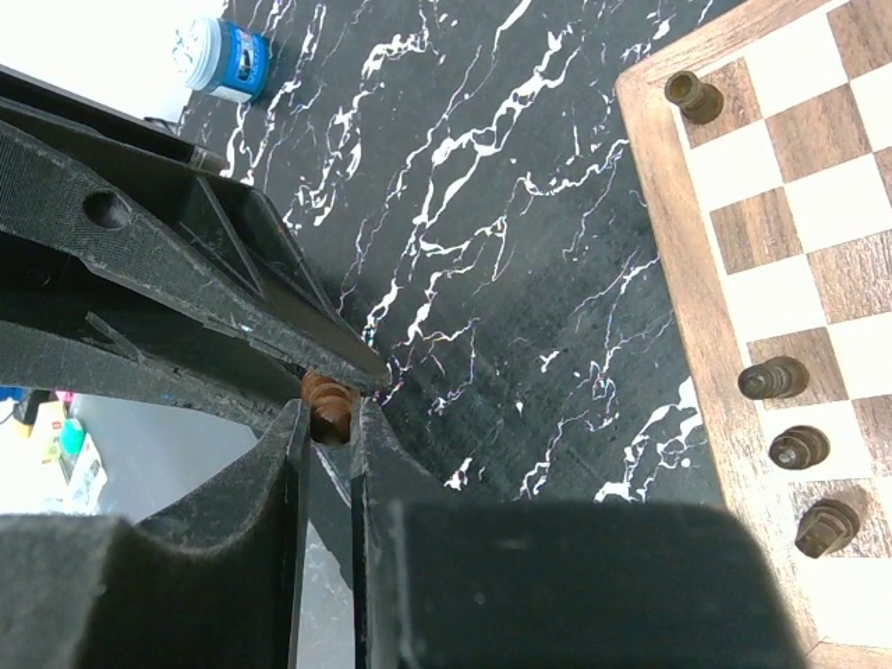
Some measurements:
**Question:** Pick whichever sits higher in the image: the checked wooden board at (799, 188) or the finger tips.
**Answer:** the checked wooden board at (799, 188)

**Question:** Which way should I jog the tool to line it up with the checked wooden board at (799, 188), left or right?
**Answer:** right

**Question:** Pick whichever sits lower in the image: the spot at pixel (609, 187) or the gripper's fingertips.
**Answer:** the gripper's fingertips

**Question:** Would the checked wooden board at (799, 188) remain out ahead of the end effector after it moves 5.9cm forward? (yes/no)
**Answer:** yes

